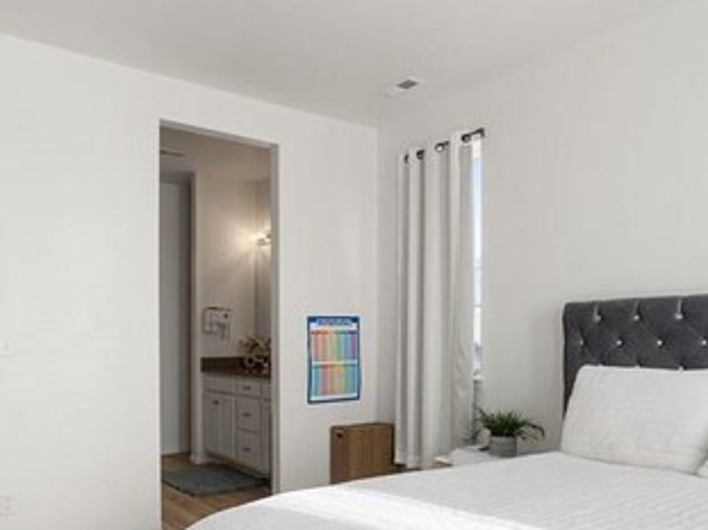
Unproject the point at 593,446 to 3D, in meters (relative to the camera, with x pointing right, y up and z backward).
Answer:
(0.96, -0.73, -2.50)

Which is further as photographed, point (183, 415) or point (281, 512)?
point (183, 415)

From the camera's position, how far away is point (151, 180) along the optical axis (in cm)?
377

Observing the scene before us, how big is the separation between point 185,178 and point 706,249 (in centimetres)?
474

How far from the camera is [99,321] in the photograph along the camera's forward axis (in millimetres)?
3550

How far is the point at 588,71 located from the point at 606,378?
1.56 m

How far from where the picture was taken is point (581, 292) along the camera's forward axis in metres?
3.22

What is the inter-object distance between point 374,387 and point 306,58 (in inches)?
87.1

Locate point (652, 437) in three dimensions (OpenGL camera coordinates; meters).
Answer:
(1.12, -0.65, -2.33)

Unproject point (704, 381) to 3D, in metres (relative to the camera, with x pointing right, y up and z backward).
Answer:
(1.33, -0.44, -2.36)

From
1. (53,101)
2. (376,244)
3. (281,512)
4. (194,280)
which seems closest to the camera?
(281,512)

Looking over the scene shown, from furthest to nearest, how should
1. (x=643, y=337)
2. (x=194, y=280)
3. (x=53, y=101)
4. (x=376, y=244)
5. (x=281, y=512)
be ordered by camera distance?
(x=194, y=280)
(x=376, y=244)
(x=53, y=101)
(x=643, y=337)
(x=281, y=512)

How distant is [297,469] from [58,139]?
2366 millimetres

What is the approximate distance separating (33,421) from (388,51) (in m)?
2.61

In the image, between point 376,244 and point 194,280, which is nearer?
point 376,244

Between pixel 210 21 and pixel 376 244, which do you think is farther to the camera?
pixel 376 244

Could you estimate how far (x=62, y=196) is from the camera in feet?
11.5

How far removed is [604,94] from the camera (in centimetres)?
321

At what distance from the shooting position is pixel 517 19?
3.13 meters

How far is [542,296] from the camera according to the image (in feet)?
11.2

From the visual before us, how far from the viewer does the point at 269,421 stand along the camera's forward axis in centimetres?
483

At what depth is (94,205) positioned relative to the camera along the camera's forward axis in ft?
11.8

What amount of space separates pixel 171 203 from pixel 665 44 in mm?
4685
